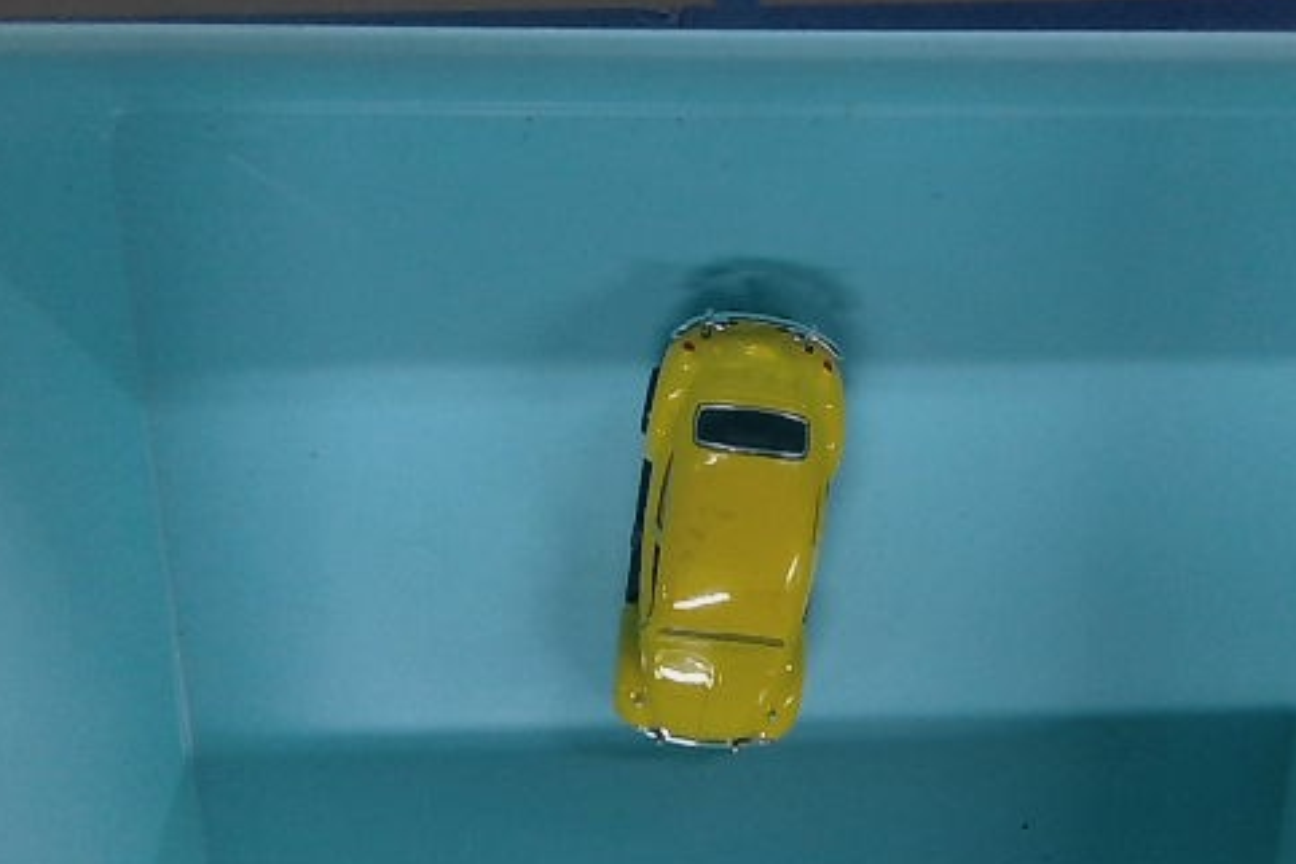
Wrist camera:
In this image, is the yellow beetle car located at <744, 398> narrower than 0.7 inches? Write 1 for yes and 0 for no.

0

